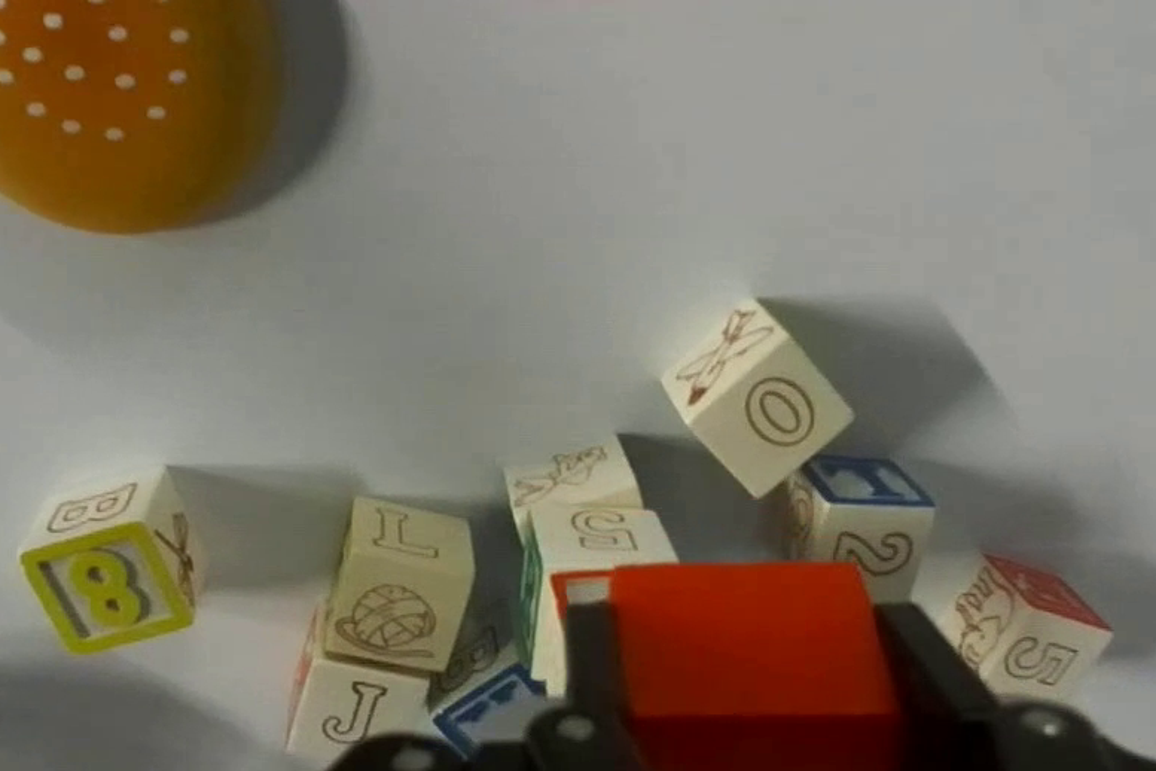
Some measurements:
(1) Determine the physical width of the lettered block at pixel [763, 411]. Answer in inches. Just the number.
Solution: 1.5
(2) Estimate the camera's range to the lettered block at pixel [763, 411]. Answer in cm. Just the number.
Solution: 25.8
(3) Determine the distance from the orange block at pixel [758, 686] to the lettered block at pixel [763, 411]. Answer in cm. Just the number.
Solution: 12.1
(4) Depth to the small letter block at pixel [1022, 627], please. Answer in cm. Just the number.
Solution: 29.8
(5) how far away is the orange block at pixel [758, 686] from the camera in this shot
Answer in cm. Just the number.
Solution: 15.1
